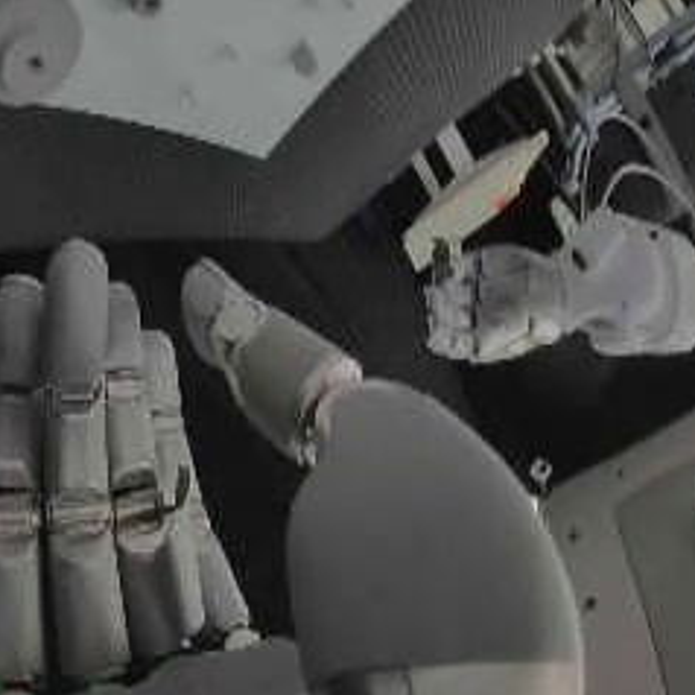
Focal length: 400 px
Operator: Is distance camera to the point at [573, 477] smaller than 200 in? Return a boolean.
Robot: True
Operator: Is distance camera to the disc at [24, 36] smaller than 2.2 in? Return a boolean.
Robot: False
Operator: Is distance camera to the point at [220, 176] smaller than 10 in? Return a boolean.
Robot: False
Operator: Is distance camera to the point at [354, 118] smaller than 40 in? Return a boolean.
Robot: True
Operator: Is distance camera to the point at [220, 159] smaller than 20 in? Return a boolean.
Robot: True
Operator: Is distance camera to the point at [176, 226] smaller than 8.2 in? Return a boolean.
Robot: False
